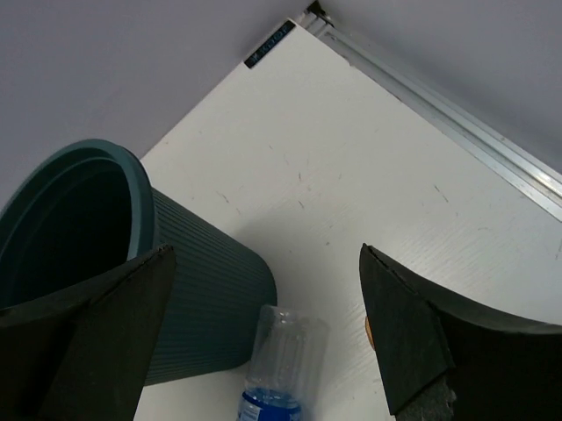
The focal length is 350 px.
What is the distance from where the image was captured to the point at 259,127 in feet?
1.807

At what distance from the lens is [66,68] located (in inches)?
20.13

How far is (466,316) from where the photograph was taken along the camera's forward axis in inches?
2.98

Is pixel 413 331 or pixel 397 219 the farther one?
pixel 397 219

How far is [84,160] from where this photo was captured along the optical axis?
31.3 centimetres

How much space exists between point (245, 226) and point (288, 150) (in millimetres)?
128

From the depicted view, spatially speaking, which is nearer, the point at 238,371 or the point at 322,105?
the point at 238,371

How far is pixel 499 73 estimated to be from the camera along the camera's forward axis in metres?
0.338

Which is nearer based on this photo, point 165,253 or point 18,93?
point 165,253

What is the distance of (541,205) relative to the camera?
337mm

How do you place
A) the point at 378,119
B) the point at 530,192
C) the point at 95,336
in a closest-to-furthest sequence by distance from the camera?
the point at 95,336
the point at 530,192
the point at 378,119

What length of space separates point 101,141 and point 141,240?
4.53 inches

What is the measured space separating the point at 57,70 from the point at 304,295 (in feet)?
1.599

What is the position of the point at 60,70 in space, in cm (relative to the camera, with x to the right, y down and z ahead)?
(-33.2, -21.8, 50.9)

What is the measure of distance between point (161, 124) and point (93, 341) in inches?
24.54

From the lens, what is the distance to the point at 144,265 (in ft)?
0.385

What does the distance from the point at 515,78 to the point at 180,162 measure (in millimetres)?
499

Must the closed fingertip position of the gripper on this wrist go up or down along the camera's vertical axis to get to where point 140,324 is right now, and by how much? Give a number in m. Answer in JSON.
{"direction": "down", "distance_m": 0.020}

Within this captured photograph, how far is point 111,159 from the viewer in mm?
286

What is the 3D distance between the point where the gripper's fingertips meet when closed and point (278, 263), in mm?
303

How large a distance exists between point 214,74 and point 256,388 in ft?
1.716

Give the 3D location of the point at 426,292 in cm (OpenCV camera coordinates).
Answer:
(3.9, 2.1, 9.3)

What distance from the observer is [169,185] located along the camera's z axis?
607 millimetres

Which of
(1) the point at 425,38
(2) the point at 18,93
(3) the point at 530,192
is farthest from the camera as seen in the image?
(2) the point at 18,93

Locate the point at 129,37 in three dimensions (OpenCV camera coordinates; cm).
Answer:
(-23.2, -27.4, 52.1)

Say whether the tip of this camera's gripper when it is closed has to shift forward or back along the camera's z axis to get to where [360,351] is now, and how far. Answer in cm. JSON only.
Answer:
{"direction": "forward", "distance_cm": 21.5}

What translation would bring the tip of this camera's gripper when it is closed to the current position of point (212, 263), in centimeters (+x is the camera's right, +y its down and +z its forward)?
(-5.8, 2.8, 17.4)
